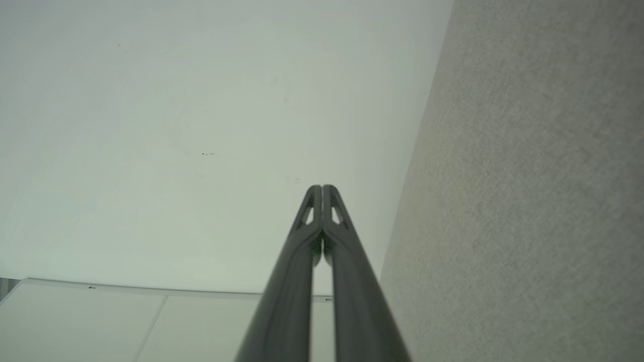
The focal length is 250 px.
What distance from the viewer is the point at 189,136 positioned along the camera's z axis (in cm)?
64.7

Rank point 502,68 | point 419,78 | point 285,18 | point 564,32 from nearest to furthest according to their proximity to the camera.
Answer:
point 564,32, point 502,68, point 285,18, point 419,78

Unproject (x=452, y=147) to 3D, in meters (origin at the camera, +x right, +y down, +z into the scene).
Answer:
(0.138, -0.032, 0.255)

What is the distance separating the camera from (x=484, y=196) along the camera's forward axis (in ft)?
0.657

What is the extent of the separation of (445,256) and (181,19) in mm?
629

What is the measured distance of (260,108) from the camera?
23.35 inches

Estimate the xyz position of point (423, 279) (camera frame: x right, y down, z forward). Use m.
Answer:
(0.137, 0.135, 0.324)

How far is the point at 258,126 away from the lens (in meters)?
0.625

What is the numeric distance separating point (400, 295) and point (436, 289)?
16.2 cm

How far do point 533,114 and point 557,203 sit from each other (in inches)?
2.26

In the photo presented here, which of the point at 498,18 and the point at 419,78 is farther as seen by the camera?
the point at 419,78

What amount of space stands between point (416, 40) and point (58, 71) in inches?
31.30

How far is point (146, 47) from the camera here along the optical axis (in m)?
0.520

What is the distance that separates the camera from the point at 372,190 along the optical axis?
0.735 meters

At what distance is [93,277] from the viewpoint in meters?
0.882

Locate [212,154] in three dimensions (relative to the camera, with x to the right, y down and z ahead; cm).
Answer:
(-29.5, -6.5, 66.9)

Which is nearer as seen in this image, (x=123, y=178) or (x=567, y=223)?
(x=567, y=223)

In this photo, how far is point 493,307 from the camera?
0.189m

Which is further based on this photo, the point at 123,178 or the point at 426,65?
the point at 123,178

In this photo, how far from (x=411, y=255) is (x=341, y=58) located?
41.7 cm

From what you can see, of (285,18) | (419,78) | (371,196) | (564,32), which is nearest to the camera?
(564,32)

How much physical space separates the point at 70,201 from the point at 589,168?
1.051 metres

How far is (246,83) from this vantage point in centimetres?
56.3
